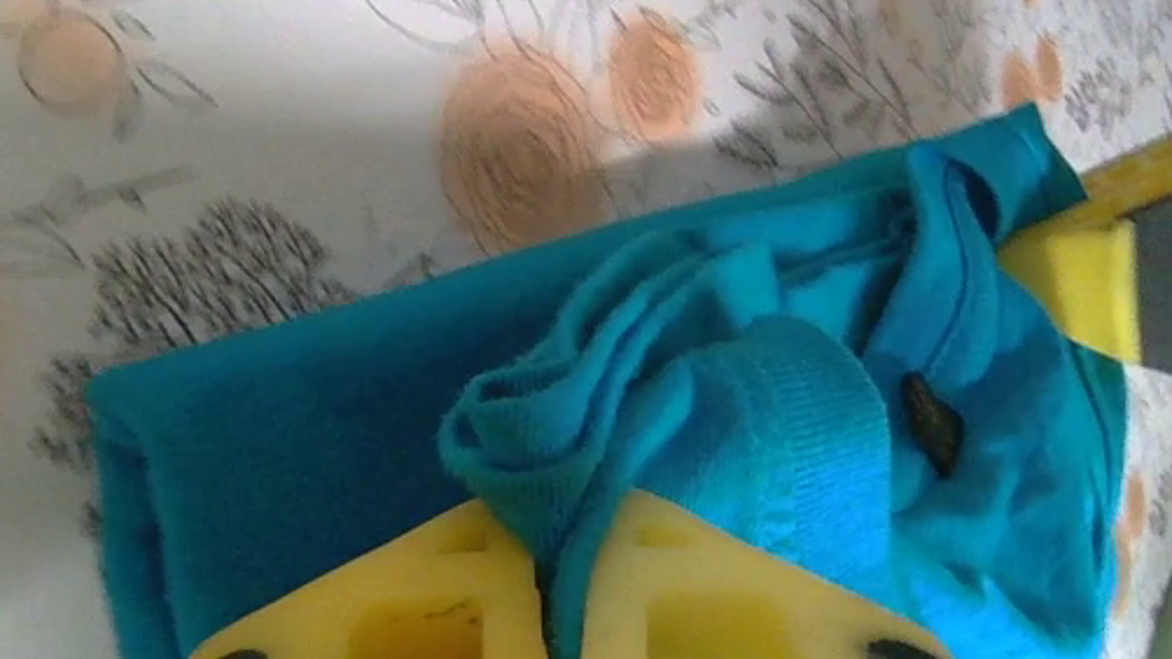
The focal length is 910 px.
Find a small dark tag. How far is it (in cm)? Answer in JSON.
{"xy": [939, 426], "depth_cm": 18.3}
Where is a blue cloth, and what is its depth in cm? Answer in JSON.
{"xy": [846, 297], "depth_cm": 18.6}
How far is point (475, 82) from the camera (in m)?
0.160
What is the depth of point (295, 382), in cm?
12.3
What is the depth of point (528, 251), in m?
0.153
